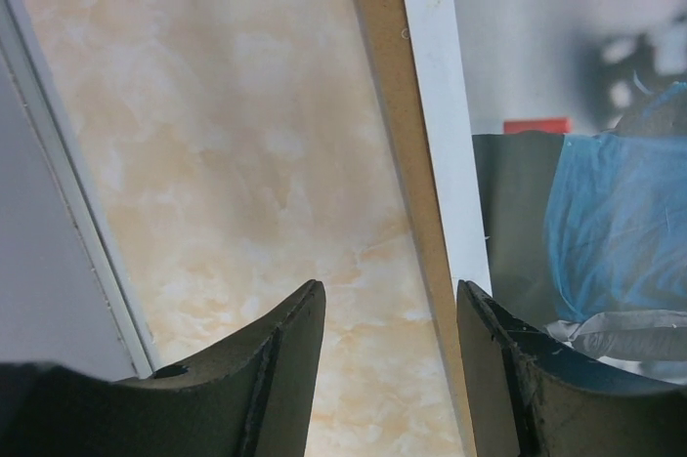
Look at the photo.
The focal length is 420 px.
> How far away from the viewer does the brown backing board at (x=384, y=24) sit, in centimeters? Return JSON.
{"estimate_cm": 14.7}
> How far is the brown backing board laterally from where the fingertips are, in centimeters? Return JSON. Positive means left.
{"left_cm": 0.2}
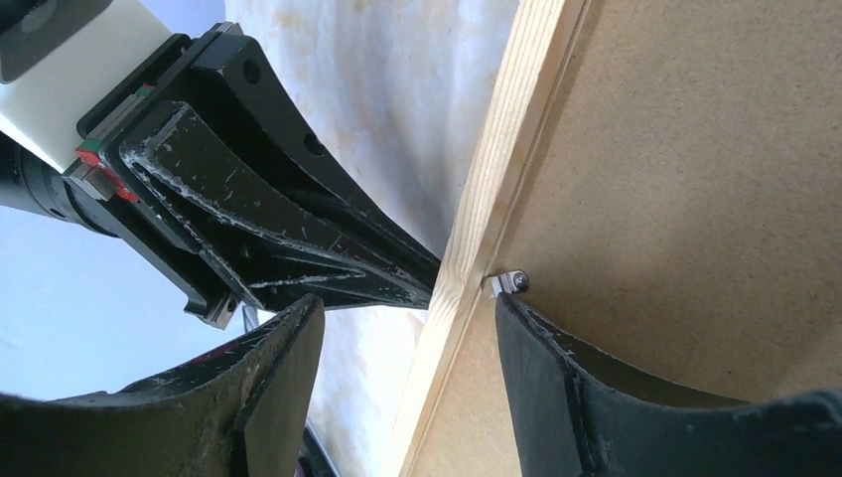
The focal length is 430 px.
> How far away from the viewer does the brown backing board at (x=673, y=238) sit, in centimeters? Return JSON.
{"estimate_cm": 10.1}
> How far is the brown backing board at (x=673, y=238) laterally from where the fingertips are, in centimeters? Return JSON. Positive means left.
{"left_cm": -6.4}
